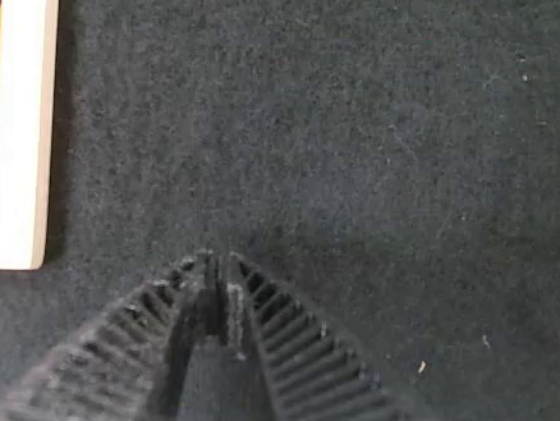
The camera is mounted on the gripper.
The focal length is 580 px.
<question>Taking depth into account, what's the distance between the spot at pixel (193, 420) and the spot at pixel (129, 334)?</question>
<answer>about 0.063 m</answer>
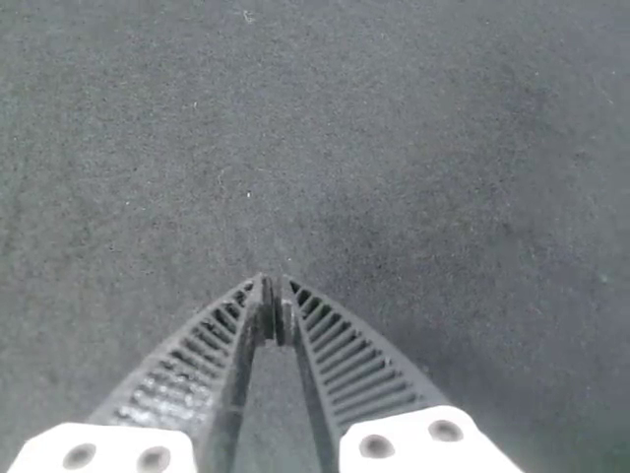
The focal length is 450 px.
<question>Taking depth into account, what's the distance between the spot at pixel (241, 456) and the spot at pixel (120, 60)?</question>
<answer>about 0.170 m</answer>
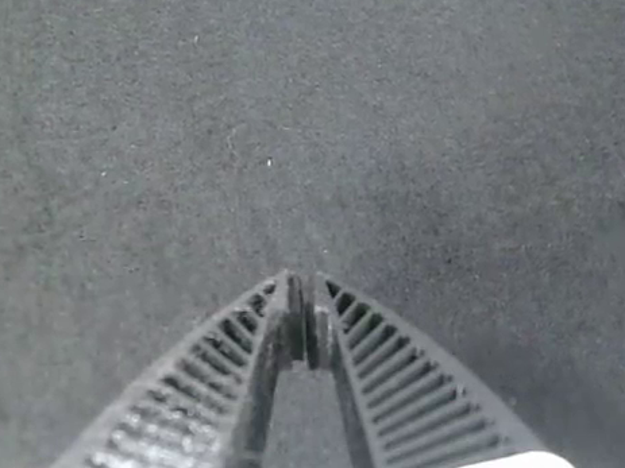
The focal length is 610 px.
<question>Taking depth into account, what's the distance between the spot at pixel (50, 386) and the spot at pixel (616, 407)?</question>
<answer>about 0.146 m</answer>
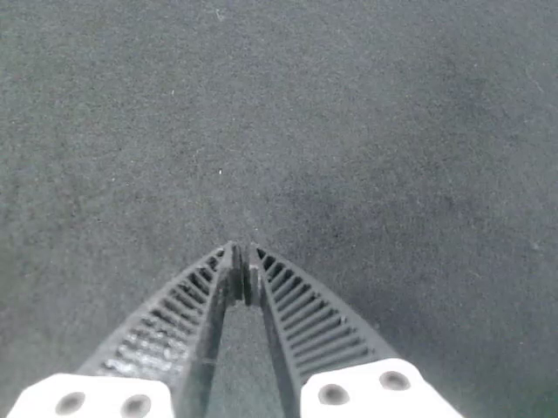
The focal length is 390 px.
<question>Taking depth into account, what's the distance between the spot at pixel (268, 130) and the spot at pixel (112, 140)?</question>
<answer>about 0.073 m</answer>
